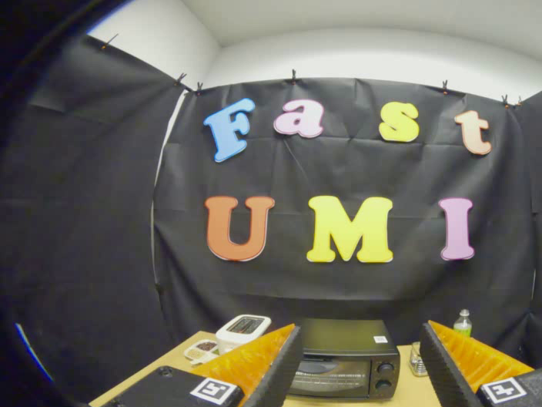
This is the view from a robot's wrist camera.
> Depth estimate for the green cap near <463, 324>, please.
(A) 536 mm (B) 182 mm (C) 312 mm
(A)
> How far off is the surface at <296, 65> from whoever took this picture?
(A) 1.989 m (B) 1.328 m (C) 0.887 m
(B)
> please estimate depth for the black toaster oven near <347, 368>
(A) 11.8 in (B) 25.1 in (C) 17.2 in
(C)
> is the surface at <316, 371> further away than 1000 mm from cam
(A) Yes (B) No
(B)
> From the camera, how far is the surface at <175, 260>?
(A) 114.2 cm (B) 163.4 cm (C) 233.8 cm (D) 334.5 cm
(A)
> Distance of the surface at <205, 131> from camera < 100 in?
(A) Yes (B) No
(A)
